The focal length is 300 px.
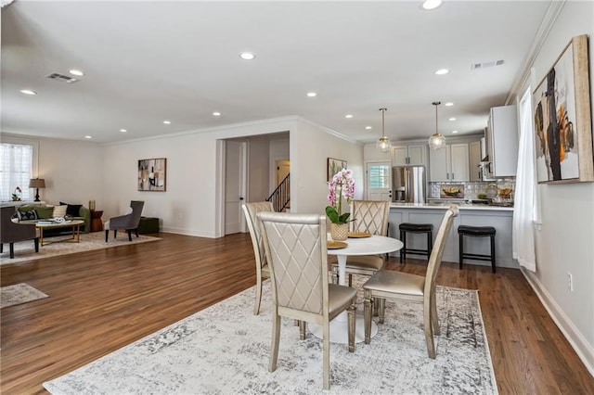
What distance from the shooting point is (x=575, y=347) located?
6.77ft

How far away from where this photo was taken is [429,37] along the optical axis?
9.07 feet

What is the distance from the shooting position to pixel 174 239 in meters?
6.68

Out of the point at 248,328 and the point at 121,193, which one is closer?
the point at 248,328

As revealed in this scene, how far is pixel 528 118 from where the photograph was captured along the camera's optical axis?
331 centimetres

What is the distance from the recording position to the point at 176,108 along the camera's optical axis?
5.24 m

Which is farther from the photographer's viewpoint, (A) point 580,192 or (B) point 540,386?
(A) point 580,192

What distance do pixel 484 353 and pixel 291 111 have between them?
4.47 m

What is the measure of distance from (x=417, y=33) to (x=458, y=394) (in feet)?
9.14

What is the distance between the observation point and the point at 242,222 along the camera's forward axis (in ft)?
26.3

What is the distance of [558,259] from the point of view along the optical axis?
2492 millimetres

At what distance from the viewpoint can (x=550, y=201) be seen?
8.84 feet

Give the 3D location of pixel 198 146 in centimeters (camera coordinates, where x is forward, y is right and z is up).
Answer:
(716, -238, 122)

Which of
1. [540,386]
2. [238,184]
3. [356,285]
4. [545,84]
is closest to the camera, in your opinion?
[540,386]

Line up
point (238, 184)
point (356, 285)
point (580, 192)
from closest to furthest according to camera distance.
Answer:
point (580, 192), point (356, 285), point (238, 184)

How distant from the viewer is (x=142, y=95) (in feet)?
14.6

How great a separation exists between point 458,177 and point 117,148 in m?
9.60

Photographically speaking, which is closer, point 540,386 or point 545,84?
point 540,386

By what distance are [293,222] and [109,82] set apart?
12.1 feet

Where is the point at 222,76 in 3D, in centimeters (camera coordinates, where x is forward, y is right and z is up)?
(370, -93, 150)

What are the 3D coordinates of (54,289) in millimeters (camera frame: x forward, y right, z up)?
(3357, -2734, -1040)

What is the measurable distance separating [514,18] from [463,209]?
271cm

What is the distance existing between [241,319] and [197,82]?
3.01 m
